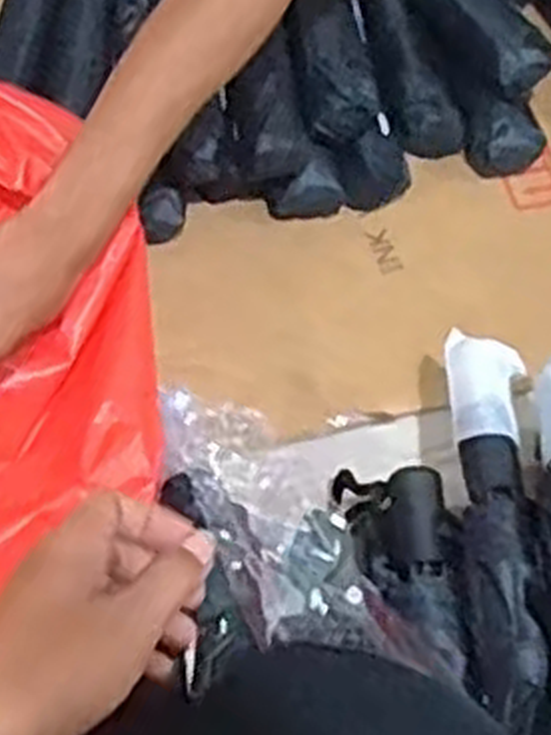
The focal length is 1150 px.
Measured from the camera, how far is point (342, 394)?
0.86 m

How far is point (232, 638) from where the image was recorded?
0.71m

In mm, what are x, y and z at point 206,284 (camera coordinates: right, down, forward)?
(-52, -63, 868)

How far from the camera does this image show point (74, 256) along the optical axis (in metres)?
0.71

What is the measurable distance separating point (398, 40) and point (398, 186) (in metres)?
0.12

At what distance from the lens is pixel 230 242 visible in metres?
0.89

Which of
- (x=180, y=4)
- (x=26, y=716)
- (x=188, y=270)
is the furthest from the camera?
(x=188, y=270)

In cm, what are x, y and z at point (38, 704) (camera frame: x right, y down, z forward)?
(-8.9, 12.6, 44.2)

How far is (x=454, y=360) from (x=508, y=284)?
0.17 meters

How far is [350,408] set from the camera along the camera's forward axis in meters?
0.86

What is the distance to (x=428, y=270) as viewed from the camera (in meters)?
0.92

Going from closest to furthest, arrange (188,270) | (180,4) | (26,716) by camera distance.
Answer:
(26,716)
(180,4)
(188,270)

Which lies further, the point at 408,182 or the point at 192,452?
the point at 408,182

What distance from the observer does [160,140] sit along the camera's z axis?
0.71m

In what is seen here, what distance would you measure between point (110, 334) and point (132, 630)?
11.95 inches

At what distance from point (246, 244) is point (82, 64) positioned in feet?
0.65

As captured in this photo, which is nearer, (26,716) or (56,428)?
(26,716)

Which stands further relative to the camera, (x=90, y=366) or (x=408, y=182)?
(x=408, y=182)

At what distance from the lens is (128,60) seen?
2.320ft

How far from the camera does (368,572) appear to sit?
2.399 feet

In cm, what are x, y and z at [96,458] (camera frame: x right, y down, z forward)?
(-10.7, 5.4, 69.2)

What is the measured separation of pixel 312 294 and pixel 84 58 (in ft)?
0.87

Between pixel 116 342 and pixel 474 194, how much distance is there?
352 millimetres
